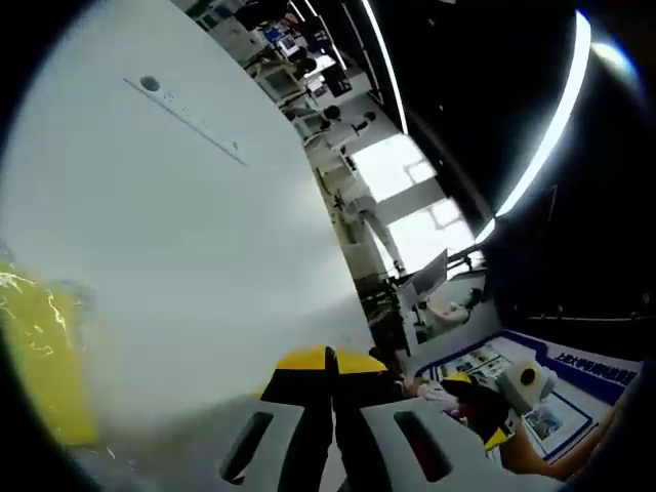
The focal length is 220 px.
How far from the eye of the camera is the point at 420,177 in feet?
15.726

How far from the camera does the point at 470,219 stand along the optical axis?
4.089 m

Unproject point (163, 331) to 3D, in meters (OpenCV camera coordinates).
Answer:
(-0.134, 0.068, 0.124)

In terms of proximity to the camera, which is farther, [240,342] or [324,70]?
[324,70]

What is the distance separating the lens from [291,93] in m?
2.031

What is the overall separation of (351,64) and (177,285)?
7413 mm

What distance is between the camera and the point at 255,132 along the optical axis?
476 mm

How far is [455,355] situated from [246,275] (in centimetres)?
457.7

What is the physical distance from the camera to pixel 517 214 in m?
0.522

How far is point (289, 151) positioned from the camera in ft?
2.271

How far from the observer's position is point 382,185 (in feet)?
16.465

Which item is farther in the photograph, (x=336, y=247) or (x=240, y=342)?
(x=336, y=247)

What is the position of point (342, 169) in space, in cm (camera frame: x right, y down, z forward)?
(24.5, -170.5, 465.5)

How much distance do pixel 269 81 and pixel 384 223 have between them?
382.9 cm

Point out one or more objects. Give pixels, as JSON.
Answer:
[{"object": "yellow block", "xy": [42, 379]}]

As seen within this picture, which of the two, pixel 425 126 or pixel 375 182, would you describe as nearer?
pixel 425 126

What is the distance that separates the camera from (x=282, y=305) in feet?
0.987

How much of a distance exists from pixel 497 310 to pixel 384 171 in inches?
164.19
